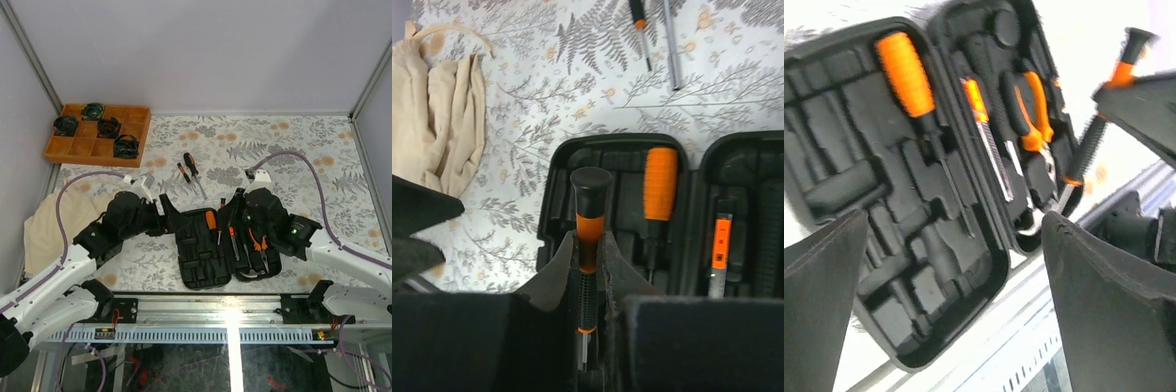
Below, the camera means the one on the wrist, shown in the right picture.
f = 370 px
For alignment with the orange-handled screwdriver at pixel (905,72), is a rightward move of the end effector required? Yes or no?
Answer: No
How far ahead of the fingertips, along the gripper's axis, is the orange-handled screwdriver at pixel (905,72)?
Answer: 15.0 centimeters or so.
